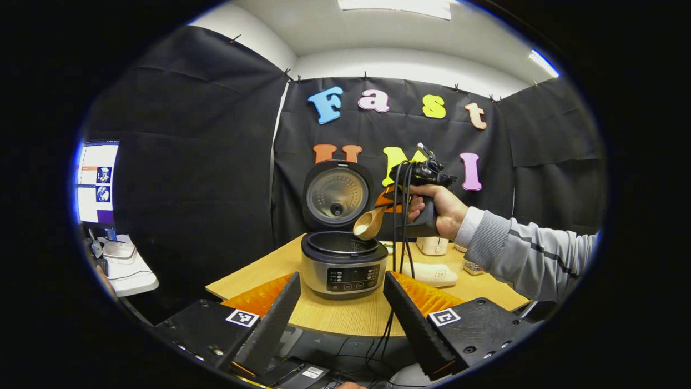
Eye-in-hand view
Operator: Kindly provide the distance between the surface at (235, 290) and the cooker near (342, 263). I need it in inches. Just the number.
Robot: 11.6
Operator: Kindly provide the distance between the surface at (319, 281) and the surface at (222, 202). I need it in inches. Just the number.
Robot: 30.3
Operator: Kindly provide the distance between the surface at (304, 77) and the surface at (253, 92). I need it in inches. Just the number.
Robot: 21.5
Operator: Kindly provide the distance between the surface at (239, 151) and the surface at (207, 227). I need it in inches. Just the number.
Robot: 19.8
